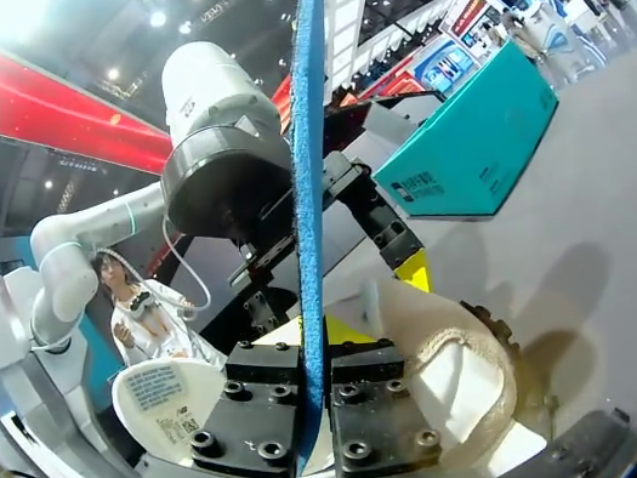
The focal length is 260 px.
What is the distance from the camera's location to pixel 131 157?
4.648 metres

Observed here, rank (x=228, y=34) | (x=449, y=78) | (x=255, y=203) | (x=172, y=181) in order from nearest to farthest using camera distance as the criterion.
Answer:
1. (x=172, y=181)
2. (x=255, y=203)
3. (x=228, y=34)
4. (x=449, y=78)

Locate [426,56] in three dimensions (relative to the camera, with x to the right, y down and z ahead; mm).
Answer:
(3183, -5250, 5613)

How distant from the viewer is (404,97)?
2437mm

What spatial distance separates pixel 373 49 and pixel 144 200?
27.055ft

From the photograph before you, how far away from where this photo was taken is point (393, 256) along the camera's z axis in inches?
5.25

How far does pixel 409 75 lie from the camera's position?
19.441 feet

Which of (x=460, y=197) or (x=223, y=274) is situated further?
(x=223, y=274)

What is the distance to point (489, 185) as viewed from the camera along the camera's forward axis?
0.270 metres

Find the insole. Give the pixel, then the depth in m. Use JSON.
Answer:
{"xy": [307, 177], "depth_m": 0.072}

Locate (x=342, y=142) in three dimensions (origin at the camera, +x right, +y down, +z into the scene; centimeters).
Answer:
(26.3, -103.3, 262.4)

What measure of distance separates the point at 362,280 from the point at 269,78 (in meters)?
7.372

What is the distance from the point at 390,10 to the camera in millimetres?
5422

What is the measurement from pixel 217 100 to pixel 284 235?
0.395ft

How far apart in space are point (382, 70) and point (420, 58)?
1241 millimetres

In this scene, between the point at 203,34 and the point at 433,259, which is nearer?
the point at 433,259

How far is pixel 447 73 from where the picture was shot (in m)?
5.418

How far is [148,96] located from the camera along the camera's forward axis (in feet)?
14.100
